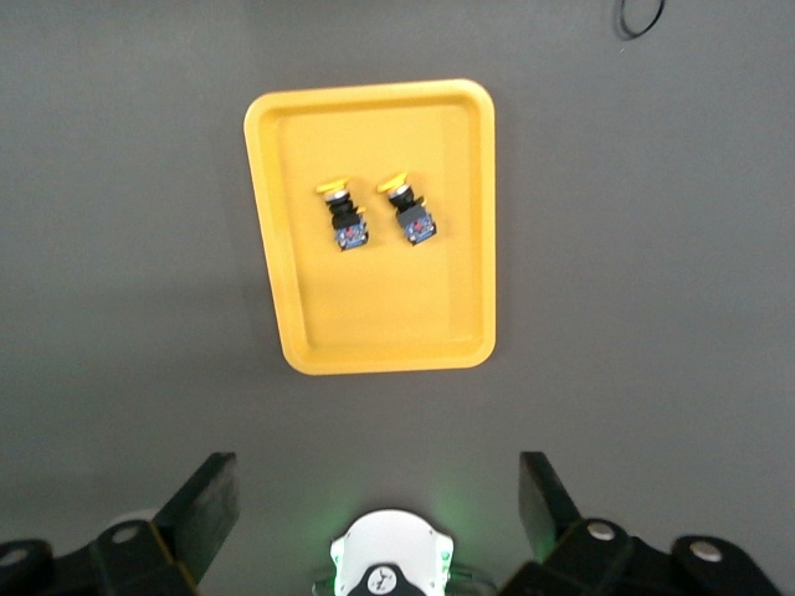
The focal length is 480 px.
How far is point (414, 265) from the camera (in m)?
0.59
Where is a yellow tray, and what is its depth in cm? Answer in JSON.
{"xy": [385, 304], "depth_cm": 60.9}
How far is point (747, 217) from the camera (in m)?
0.56
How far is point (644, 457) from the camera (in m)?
0.68
